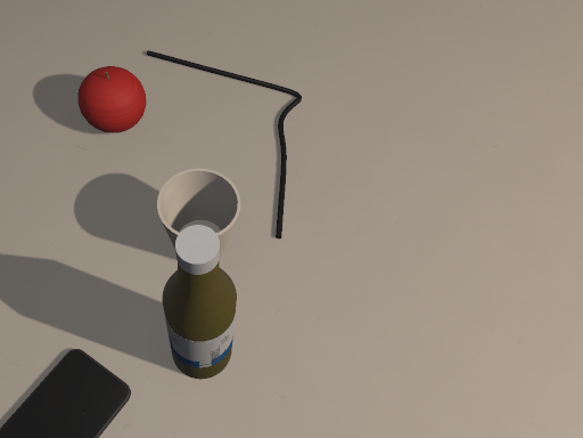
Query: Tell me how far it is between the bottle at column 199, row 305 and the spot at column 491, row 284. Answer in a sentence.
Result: My estimate is 0.370 m.
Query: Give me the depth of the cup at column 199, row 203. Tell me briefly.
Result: Around 0.653 m.
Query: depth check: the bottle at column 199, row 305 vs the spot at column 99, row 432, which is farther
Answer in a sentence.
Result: The spot at column 99, row 432 is deeper.
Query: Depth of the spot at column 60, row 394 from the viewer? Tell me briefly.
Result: 0.563 m or so.
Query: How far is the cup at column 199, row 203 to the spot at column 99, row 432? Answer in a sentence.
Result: My estimate is 0.247 m.
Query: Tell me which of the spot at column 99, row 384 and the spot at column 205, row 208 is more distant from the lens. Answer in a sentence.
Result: The spot at column 205, row 208 is more distant.
